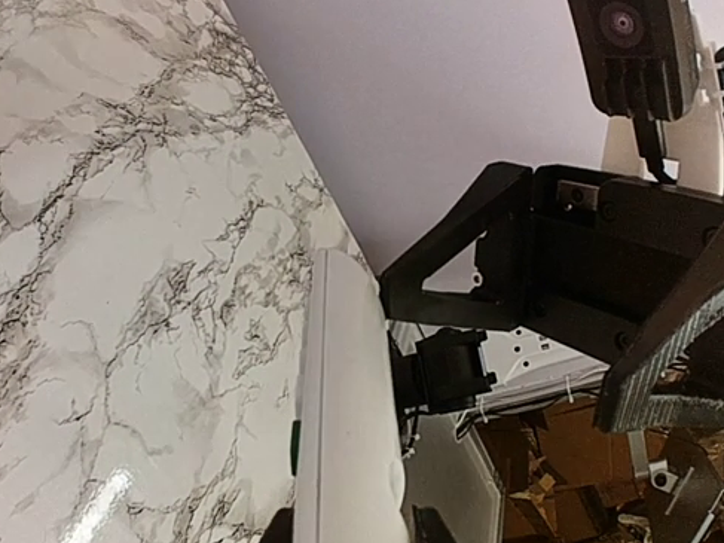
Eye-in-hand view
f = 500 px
1. For this image, determine the depth of the spot at pixel (275,488).
39.7 cm
2. Depth reading at the spot at pixel (687,48)?
11.9 cm
3. I want to know how far the spot at pixel (538,116) is from the spot at pixel (308,176).
30.5 cm
4. Verify: the spot at pixel (308,235) has smaller depth from the camera than the spot at pixel (356,424).
no
5. Estimate how far from the lens the spot at pixel (538,116) is.
59.2 cm
